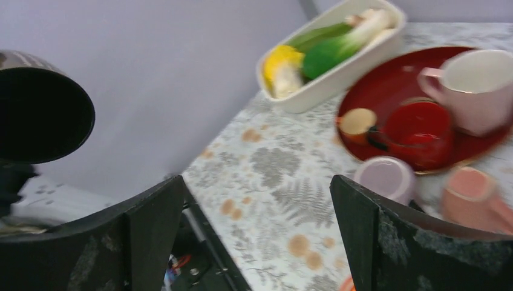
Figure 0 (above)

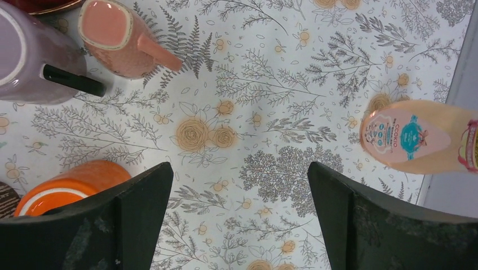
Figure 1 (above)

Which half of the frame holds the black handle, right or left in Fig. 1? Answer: left
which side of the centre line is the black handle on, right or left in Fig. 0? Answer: right
